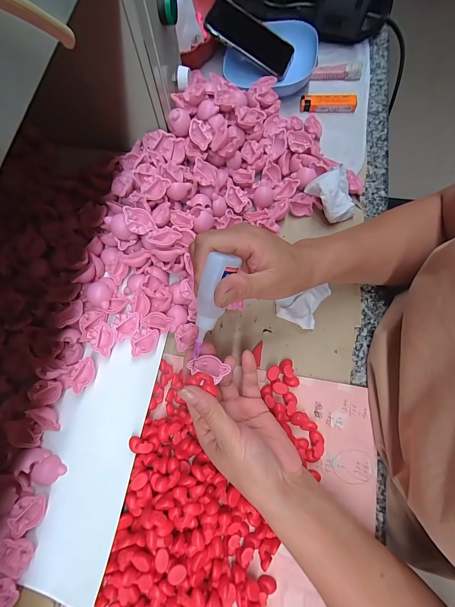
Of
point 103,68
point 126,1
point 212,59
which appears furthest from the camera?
point 212,59

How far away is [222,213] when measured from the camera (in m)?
0.36

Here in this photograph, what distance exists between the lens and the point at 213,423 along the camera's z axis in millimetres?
220

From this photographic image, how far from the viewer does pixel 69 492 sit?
269 mm

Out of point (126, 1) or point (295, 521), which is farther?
point (126, 1)

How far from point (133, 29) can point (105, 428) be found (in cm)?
40.4

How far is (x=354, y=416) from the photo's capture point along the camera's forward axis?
298 mm

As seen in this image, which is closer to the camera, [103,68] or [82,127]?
[103,68]

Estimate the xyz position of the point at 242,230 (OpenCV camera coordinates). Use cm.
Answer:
(1.1, -5.5, 21.4)

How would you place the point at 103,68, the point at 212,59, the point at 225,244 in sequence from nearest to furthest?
1. the point at 225,244
2. the point at 103,68
3. the point at 212,59

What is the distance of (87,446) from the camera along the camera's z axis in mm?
283

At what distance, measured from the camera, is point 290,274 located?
233mm

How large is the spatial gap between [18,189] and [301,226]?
386 mm

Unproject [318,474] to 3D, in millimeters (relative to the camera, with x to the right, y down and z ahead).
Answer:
(94, 178, 278)

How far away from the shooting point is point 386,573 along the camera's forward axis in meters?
0.21

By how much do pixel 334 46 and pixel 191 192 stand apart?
14.69 inches

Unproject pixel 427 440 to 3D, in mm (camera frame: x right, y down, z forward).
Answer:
(159, 110, 217)

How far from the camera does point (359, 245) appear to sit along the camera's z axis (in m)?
0.28

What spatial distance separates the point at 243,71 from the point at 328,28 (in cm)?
14.4

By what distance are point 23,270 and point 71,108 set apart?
230mm

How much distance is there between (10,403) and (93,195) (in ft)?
0.88

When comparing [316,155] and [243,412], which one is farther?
[316,155]

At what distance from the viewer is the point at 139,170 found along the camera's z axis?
327 millimetres
